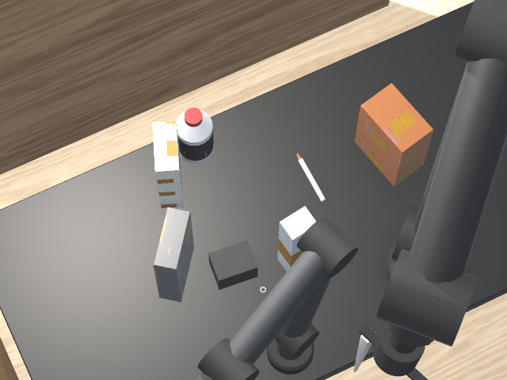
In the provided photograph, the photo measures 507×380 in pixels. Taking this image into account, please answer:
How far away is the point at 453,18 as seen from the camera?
2.72 m

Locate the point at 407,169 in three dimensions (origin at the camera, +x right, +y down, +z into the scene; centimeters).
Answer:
(26.3, -3.6, 256.1)

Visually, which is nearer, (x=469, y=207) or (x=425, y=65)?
(x=469, y=207)

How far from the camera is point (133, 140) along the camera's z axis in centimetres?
331.7

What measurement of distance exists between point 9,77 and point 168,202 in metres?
0.54

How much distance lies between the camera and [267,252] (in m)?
2.55

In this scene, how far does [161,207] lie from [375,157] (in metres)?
0.38

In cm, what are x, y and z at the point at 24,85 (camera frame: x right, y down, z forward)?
(-45.4, -20.6, 297.4)

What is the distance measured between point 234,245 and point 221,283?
0.07 m

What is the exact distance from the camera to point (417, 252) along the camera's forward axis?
197.8 centimetres

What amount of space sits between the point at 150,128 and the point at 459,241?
147.3 cm

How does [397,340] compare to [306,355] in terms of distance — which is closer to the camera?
[397,340]

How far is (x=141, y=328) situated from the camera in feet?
8.21

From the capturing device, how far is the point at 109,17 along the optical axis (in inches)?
113.64

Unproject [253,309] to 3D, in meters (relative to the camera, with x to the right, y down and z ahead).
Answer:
(0.001, 0.200, 2.517)

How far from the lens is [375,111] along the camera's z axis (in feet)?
8.14

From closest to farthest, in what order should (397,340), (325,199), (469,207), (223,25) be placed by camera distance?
(469,207), (397,340), (325,199), (223,25)

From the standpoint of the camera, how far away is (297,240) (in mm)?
2381

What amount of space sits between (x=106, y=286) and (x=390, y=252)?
1.578 ft

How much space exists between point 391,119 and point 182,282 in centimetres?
43.7

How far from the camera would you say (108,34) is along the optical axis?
2.94 meters

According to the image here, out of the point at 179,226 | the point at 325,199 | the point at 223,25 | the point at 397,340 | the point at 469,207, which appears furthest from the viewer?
the point at 223,25

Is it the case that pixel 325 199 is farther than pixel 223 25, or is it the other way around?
pixel 223 25
